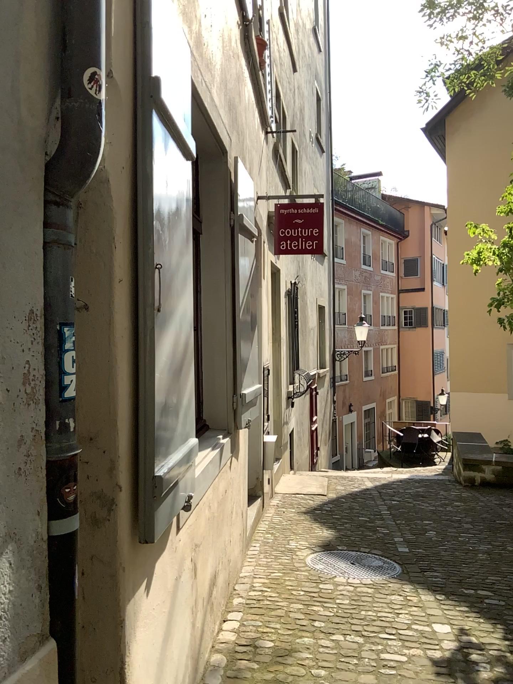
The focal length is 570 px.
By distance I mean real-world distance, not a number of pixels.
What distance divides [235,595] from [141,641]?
1896mm

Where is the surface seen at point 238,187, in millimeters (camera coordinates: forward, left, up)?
(3691, 128, 993)

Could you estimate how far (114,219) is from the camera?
64.2 inches

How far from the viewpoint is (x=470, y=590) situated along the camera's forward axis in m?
3.72

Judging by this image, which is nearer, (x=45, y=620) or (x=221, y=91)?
(x=45, y=620)

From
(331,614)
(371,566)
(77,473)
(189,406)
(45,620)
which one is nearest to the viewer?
(45,620)

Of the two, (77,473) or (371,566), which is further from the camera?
(371,566)

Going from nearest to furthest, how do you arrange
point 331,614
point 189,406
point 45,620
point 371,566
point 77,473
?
point 45,620, point 77,473, point 189,406, point 331,614, point 371,566

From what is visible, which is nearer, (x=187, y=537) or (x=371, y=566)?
(x=187, y=537)

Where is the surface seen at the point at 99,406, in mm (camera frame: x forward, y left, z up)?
(1615, 451, -188)

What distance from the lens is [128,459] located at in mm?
1680

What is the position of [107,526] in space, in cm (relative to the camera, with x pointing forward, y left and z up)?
(163, 43, -53)

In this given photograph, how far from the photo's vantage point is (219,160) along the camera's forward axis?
139 inches

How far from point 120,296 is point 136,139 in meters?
0.47

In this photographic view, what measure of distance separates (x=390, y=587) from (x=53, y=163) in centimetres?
342

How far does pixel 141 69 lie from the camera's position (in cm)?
167

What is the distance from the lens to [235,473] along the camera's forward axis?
3.71m

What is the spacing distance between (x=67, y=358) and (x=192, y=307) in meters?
1.33

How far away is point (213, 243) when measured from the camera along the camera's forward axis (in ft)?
11.5

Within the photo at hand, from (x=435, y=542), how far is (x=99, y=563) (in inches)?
149

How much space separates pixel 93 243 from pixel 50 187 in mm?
273

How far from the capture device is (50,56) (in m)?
1.33

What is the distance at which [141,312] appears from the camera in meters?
1.68
